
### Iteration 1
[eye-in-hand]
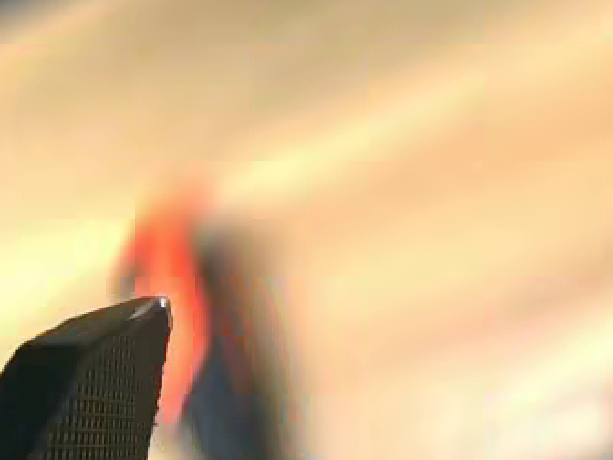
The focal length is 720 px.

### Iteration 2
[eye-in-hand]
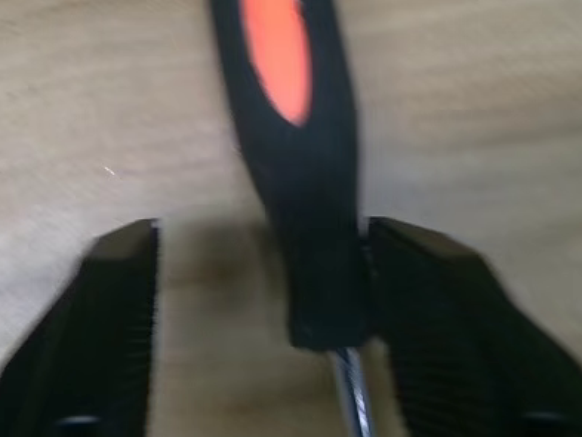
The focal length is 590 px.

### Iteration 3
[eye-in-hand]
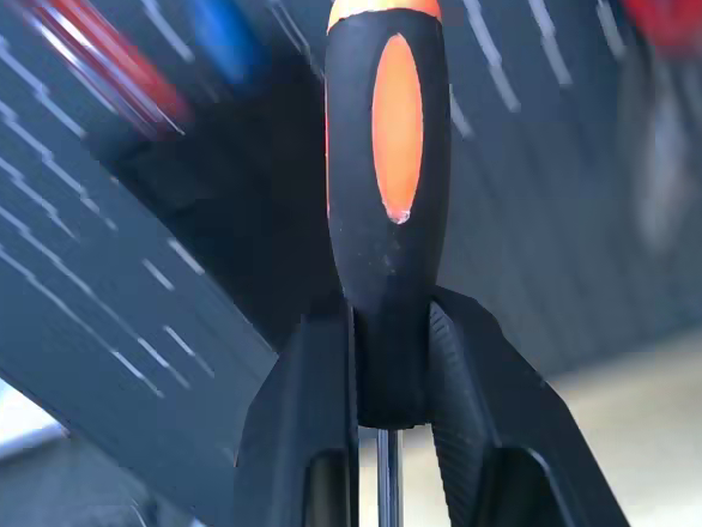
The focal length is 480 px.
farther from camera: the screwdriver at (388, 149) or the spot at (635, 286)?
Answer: the spot at (635, 286)
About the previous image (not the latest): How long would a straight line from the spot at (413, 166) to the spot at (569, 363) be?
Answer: around 2.2 inches
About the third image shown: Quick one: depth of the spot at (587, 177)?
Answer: around 8.9 inches
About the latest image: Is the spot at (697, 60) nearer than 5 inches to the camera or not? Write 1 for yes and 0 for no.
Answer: 0
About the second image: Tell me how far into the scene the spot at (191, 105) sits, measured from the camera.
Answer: around 4.9 inches
